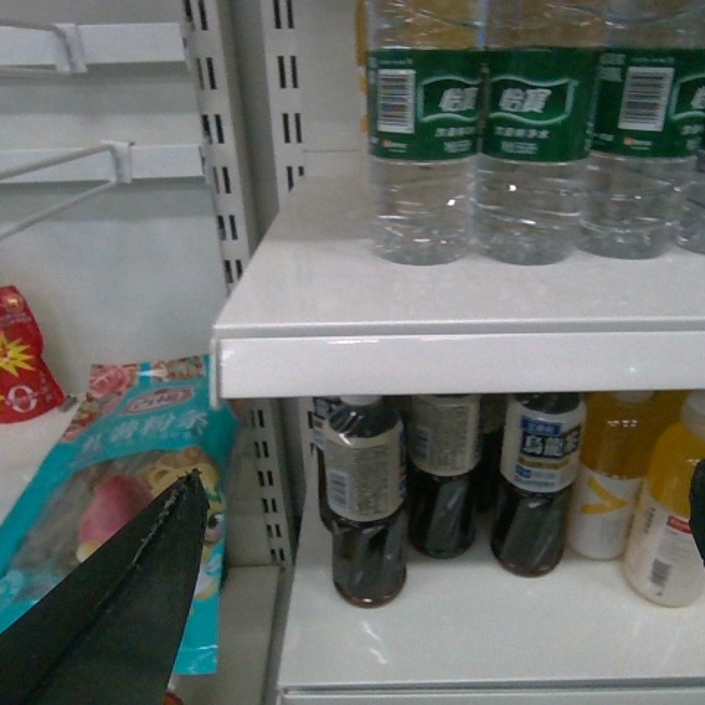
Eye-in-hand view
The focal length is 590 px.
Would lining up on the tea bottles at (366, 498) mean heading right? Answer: No.
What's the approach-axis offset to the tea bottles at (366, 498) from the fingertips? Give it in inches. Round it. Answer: Close to 10 in.
